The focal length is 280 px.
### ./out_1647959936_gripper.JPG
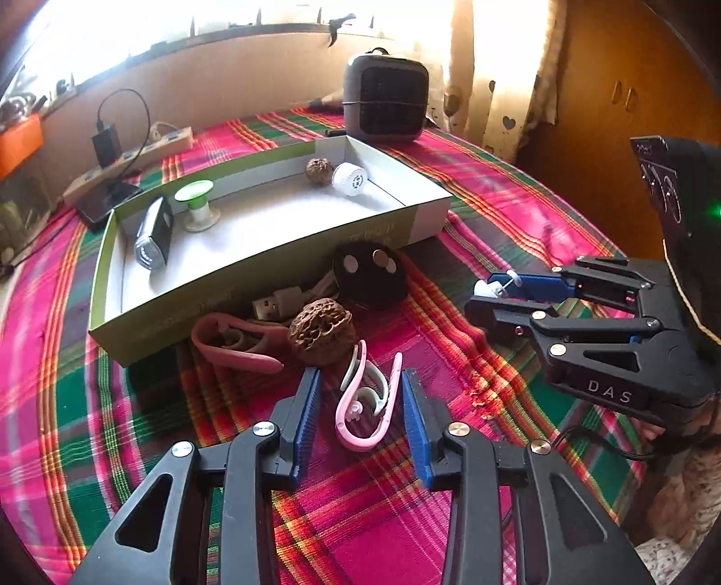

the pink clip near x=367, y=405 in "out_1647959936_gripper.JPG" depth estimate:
12 cm
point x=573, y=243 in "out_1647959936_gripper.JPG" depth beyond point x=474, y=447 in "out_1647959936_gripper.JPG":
17 cm
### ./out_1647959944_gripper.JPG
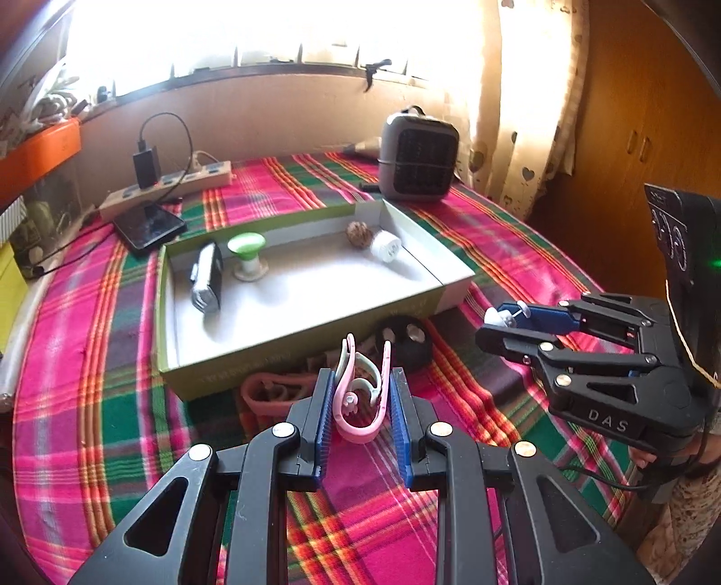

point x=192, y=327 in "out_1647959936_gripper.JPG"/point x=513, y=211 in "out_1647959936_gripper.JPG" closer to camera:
point x=192, y=327 in "out_1647959936_gripper.JPG"
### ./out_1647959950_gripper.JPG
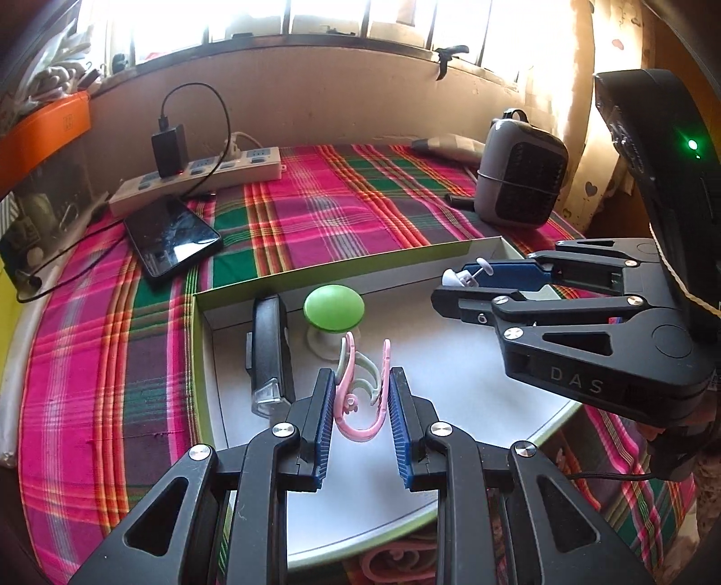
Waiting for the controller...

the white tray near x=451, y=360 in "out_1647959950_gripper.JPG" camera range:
17 cm
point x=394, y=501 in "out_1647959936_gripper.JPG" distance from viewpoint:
10 cm
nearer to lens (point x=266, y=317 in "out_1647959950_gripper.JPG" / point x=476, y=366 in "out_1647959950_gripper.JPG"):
point x=266, y=317 in "out_1647959950_gripper.JPG"
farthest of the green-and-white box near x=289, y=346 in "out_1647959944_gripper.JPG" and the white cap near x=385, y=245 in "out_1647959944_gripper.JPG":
the white cap
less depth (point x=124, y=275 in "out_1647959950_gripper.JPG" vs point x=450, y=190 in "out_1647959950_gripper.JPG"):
point x=124, y=275 in "out_1647959950_gripper.JPG"
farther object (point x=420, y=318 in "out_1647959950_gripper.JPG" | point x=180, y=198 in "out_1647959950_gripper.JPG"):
point x=180, y=198 in "out_1647959950_gripper.JPG"
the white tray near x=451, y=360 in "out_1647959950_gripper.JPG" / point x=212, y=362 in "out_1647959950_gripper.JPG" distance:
15 cm
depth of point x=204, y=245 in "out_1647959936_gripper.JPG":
18 cm
